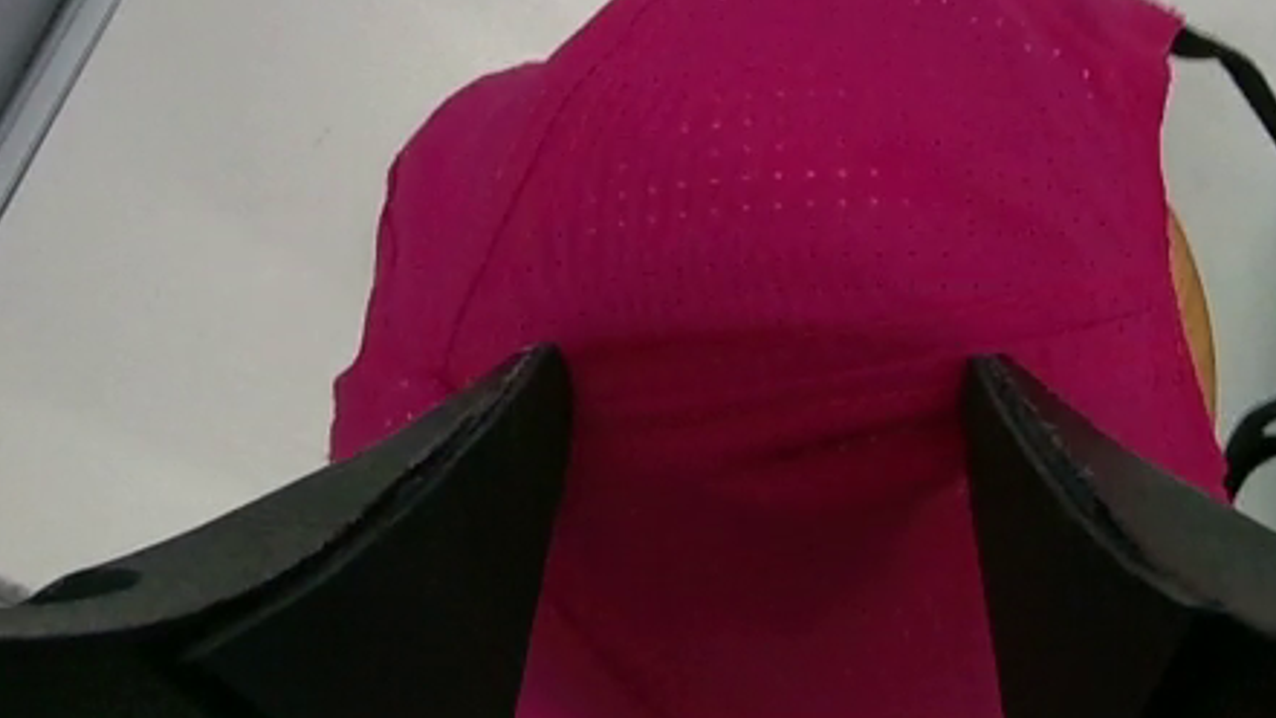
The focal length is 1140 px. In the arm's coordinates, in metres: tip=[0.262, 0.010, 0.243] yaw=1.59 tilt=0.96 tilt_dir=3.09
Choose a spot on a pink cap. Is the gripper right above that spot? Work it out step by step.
Pink cap: at (837, 160)
Where the gripper would land: (771, 369)
Offset right in the image: about 0.008 m
Offset up in the image: about 0.027 m
Image right, in the arm's axes = (cos(yaw), sin(yaw)) = (cos(1.59), sin(1.59)) = (-0.019, 1.000)
Image up, in the arm's axes = (-sin(yaw), cos(yaw)) = (-1.000, -0.019)
Move = offset right * image right + offset up * image up = 0.008 * (-0.019, 1.000) + 0.027 * (-1.000, -0.019) = (-0.027, 0.007) m
New position = tip + move = (0.262, 0.010) + (-0.027, 0.007) = (0.235, 0.017) m
Length of the move = sqrt((-0.027)^2 + 0.007^2) = 0.028 m
Lined up (within 0.02 m)? 0.028 >= 0.02, so no
